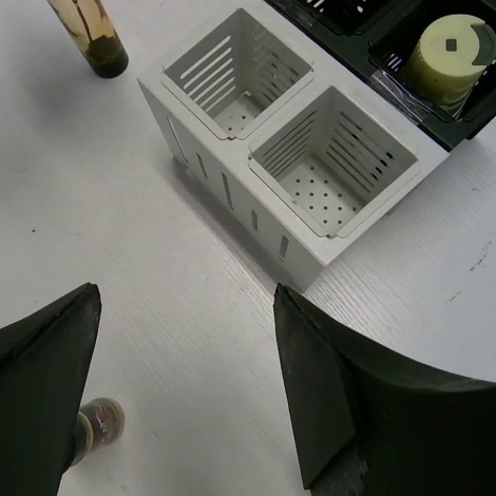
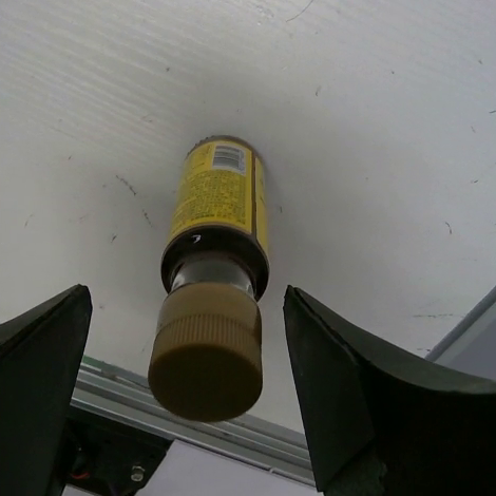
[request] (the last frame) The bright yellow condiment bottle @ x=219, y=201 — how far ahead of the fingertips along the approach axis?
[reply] The bright yellow condiment bottle @ x=219, y=201 lies ahead of the gripper tips, along the gripper axis, by 2.6 centimeters.
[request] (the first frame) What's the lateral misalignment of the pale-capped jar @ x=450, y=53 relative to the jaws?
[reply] Measured left/right from the fingertips, the pale-capped jar @ x=450, y=53 sits 16.4 centimeters to the right.
